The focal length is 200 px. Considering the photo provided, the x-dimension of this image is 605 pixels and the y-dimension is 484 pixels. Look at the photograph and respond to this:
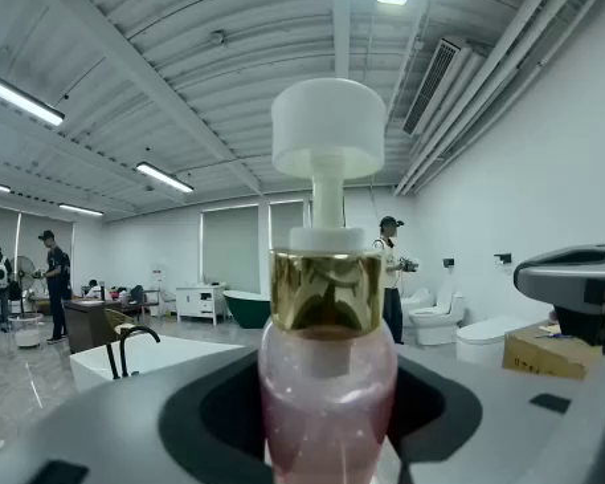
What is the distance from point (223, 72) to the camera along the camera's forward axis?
4.864 ft

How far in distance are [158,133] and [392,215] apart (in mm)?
4184

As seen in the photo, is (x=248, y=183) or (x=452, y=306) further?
(x=248, y=183)

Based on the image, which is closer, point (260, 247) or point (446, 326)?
point (446, 326)

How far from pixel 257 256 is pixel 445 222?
3.592 metres

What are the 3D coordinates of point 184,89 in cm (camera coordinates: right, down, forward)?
(-120.6, -153.0, 159.7)

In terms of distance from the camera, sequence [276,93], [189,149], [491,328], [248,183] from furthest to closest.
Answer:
1. [248,183]
2. [189,149]
3. [276,93]
4. [491,328]

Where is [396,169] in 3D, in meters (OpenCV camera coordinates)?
(1.777, -1.409, 3.467)

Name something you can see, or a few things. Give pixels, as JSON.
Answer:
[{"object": "single clear pink bottle", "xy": [327, 401]}]

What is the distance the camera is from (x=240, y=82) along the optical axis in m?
1.641

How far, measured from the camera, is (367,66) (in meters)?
1.417

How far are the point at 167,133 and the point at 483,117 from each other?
3.787 meters

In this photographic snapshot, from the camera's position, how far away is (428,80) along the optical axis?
4.353 ft

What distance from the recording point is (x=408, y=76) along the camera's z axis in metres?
1.476

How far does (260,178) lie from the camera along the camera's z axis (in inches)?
152.58

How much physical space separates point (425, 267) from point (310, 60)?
3689 millimetres

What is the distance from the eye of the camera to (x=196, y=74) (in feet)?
4.777

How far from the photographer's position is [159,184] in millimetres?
3481
